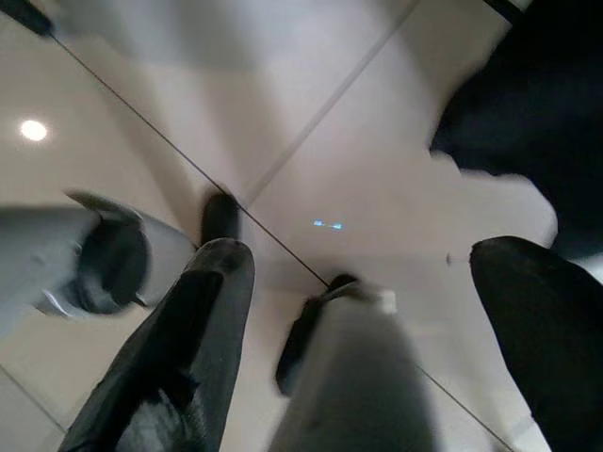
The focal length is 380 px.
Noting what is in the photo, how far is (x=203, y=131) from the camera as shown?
616 millimetres

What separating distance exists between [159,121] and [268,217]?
0.778 feet

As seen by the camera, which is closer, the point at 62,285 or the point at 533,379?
the point at 533,379

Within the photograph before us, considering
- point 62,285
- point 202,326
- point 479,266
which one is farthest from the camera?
point 62,285

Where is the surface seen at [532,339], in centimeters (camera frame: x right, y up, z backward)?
(4.6, -2.4, -7.6)

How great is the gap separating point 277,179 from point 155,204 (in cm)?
20.7

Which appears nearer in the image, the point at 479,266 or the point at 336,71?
the point at 479,266

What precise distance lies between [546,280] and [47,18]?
798 mm

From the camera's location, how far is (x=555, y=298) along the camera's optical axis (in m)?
0.07

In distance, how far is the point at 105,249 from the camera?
0.28 metres

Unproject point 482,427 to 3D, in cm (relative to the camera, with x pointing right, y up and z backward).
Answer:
(27.7, -31.7, -58.3)

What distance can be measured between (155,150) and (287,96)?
9.16 inches

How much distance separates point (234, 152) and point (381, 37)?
286 millimetres

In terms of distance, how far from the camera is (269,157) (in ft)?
2.01

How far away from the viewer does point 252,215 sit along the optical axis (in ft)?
2.04

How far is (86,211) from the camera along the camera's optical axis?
11.09 inches

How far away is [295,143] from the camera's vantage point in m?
0.61

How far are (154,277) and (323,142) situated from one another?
35.1 cm

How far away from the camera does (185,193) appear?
626 millimetres

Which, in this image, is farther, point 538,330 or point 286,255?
point 286,255

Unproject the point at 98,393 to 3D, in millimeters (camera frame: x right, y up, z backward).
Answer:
(-32, -27, -60)

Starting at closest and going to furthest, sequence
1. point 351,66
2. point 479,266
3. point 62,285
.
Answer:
point 479,266 < point 62,285 < point 351,66

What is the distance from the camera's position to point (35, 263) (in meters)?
0.23
